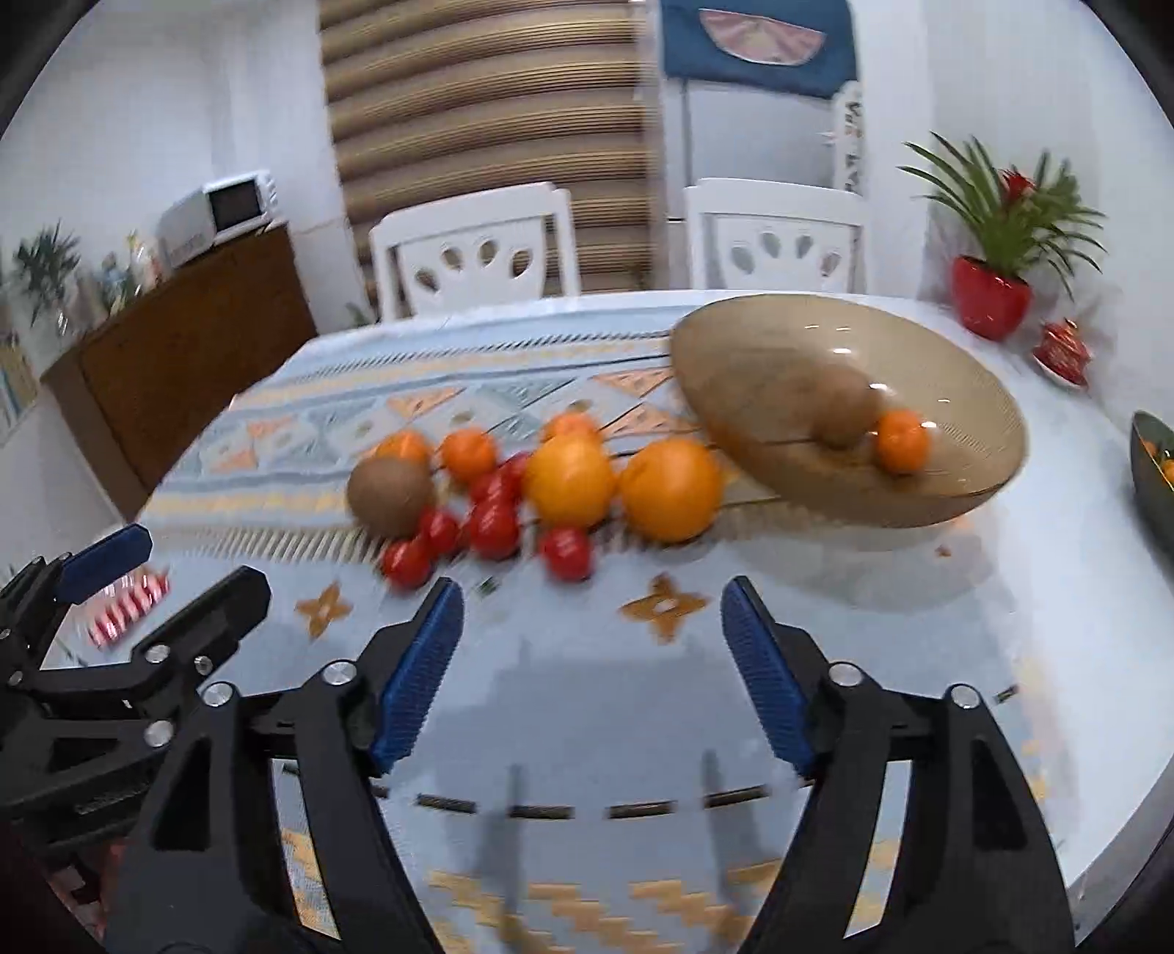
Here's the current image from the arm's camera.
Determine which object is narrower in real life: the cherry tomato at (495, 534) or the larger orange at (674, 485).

cherry tomato

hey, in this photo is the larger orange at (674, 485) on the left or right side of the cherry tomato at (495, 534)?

right

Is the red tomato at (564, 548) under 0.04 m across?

yep

